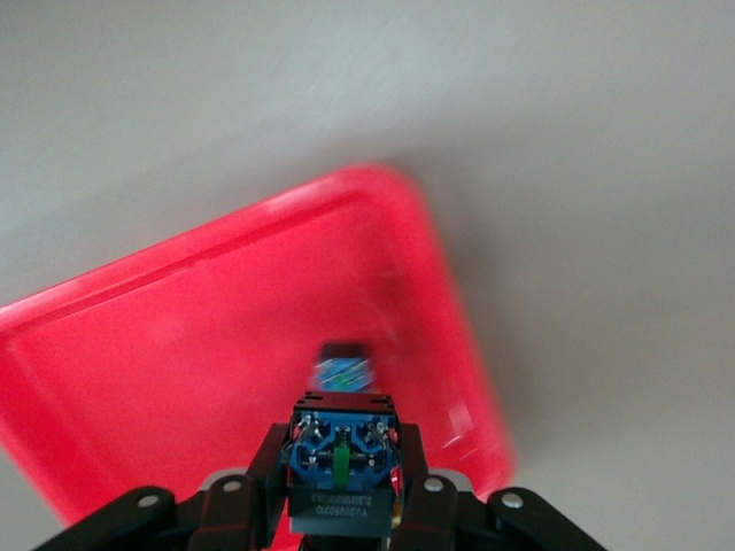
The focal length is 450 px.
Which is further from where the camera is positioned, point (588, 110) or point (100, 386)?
point (100, 386)

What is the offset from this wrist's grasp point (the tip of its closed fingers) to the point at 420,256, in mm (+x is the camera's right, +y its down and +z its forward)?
(42, -77, 120)

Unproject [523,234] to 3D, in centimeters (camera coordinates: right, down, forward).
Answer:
(10.1, -3.0, 29.5)

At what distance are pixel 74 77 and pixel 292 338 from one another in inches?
8.34

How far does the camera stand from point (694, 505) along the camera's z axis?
0.376 meters

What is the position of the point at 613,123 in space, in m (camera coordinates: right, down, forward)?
(0.148, -0.096, 0.269)

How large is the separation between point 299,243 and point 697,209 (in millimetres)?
260

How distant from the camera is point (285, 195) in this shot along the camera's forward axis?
281mm

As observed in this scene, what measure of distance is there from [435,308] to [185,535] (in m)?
0.217

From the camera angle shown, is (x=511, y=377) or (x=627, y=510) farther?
(x=627, y=510)

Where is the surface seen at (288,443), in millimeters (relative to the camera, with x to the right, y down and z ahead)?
(-28, 55, 150)

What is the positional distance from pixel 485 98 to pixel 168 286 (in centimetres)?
24.2

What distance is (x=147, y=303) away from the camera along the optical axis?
31.2 cm

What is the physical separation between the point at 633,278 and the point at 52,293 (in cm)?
39.6

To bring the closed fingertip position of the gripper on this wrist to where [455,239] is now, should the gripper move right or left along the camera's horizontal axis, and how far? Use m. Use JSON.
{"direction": "right", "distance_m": 0.066}

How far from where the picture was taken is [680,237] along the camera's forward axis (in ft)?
0.959

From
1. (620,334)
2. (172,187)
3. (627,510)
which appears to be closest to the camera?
(172,187)

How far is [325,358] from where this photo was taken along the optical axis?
1.016 feet

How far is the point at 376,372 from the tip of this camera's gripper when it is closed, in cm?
16.8

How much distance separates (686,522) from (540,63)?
1.308 ft

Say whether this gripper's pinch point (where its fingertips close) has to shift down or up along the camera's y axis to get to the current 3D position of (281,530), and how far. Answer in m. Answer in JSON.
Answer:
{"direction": "down", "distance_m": 0.144}

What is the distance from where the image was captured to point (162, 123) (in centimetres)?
27.4

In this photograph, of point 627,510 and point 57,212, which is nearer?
point 57,212

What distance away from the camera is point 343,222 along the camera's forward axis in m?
0.291

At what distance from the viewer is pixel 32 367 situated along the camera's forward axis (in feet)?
1.054

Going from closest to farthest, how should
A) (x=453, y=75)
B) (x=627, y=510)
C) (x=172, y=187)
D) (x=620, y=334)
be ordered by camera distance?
(x=453, y=75) < (x=172, y=187) < (x=620, y=334) < (x=627, y=510)

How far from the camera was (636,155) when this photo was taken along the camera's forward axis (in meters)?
0.275
